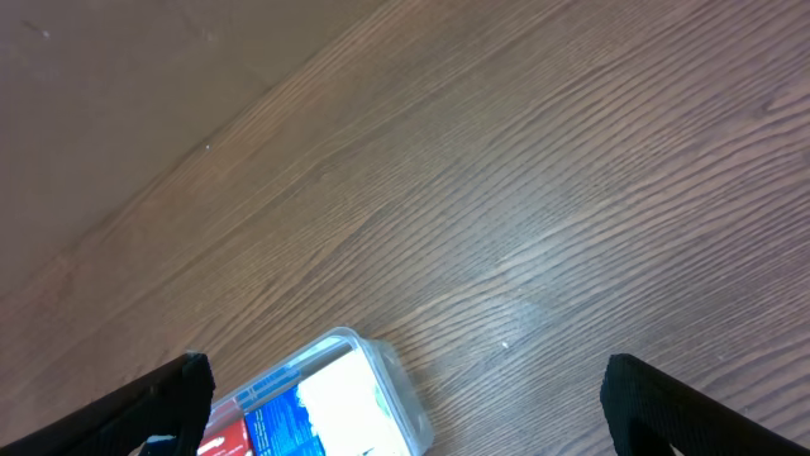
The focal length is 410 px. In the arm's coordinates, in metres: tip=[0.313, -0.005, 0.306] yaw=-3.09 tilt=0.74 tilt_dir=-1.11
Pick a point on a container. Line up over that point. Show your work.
Container: at (338, 342)
Spot straight below the gripper: (518, 339)
Offset right in the image ≈ -0.158 m
Offset up in the image ≈ -0.004 m
Image right, in the arm's axes = (cos(yaw), sin(yaw)) = (cos(-3.09), sin(-3.09)) = (-0.999, -0.052)
Image up, in the arm's axes = (-sin(yaw), cos(yaw)) = (0.052, -0.999)
Move = offset right × image right + offset up × image up = -0.158 × (-0.999, -0.052) + (-0.004) × (0.052, -0.999) = (0.158, 0.012) m
Goal = tip + move = (0.313, -0.005) + (0.158, 0.012) = (0.471, 0.007) m
Length of the move = √(0.158² + 0.012²) = 0.158 m
Already lined up (within 0.02 m)? 0.158 ≥ 0.02, so no
